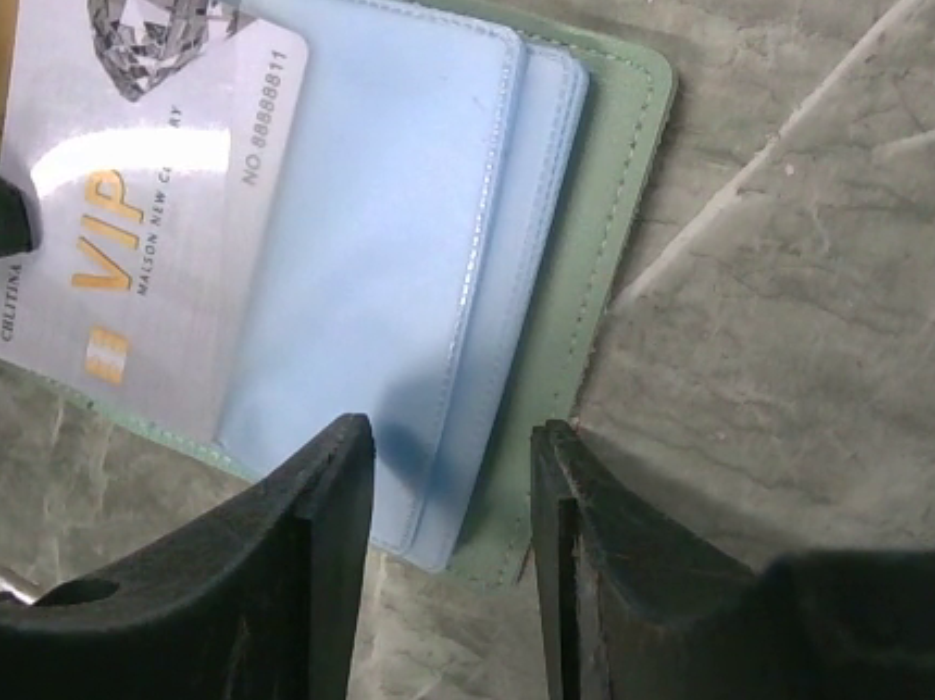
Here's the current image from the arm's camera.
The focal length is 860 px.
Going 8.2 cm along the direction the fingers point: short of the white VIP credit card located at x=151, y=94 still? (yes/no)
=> no
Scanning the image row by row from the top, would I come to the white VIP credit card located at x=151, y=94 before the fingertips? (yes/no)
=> Yes.
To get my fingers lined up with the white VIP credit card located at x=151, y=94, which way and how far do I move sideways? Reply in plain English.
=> To line the gripper up with the white VIP credit card located at x=151, y=94, it needs to move 5.6 cm left.
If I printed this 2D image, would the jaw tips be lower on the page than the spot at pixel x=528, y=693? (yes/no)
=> No.
